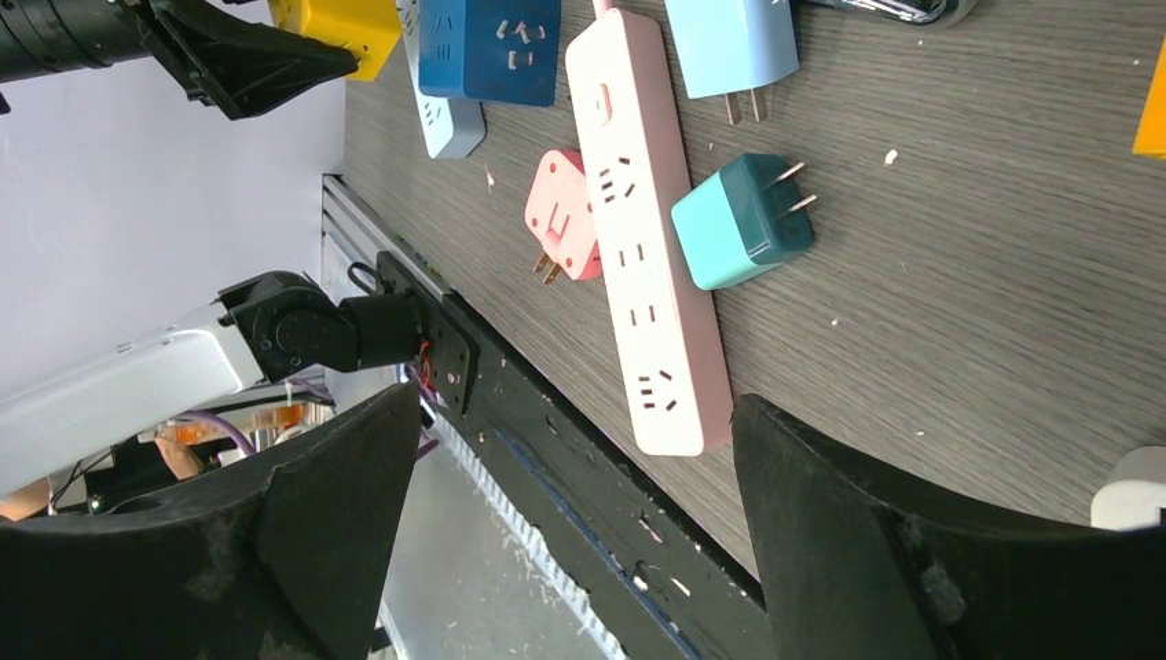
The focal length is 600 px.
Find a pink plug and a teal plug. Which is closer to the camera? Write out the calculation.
Pink plug: pixel (560, 223), depth ≈ 33.3 cm
Teal plug: pixel (739, 219), depth ≈ 22.5 cm
Comparison: 22.5 < 33.3
Closer: teal plug
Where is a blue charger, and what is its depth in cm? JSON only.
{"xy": [487, 37], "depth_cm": 31.1}
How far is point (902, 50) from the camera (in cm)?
19.6
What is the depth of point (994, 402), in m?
0.19
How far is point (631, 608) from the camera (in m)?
0.34
